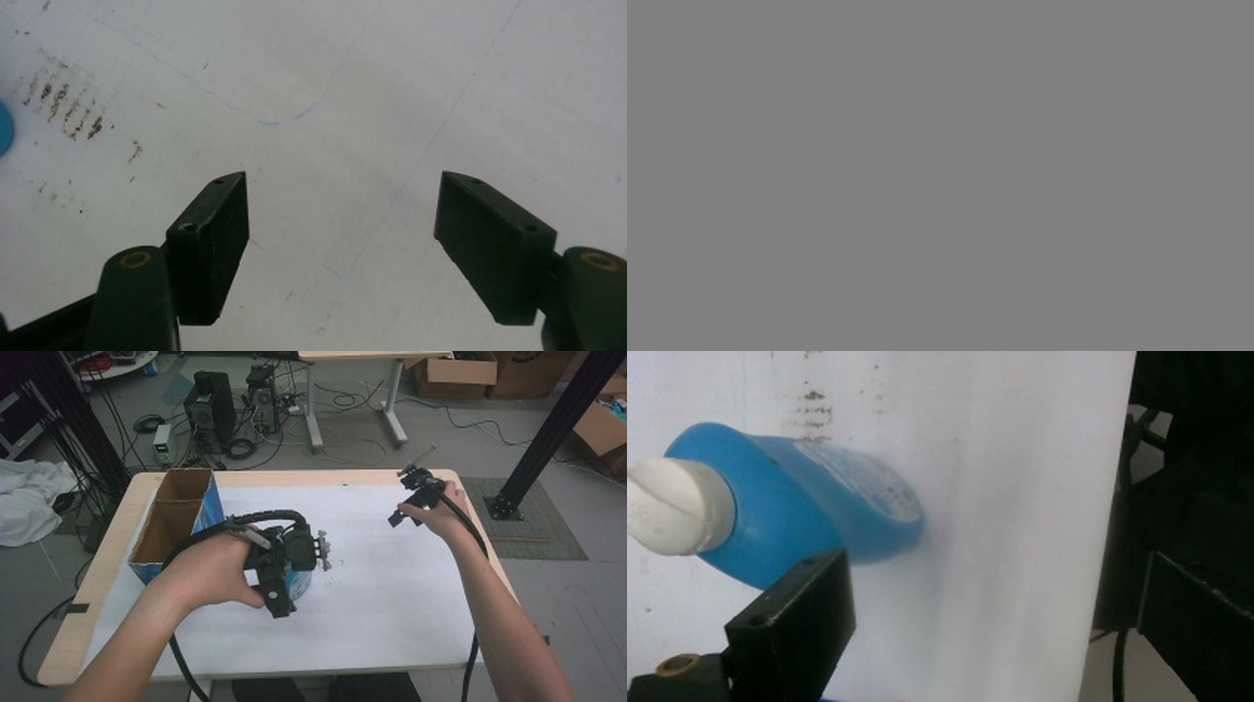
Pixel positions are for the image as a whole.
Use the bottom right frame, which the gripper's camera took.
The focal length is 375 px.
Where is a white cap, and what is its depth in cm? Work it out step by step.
Location: (660, 506)
Endpoints: (665, 458), (665, 554)
Size in pixels = 554 - 458 = 96 px
Actual size ≈ 3.1 cm
Depth = focal length · actual size / size in pixels = 375 · 3.1 / 96 = 12.1 cm
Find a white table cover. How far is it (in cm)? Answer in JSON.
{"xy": [1008, 481], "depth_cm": 28.5}
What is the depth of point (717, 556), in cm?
13.6
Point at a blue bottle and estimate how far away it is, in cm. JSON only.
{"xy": [809, 509], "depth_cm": 15.1}
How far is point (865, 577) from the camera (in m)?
0.317
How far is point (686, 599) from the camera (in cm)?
35.2
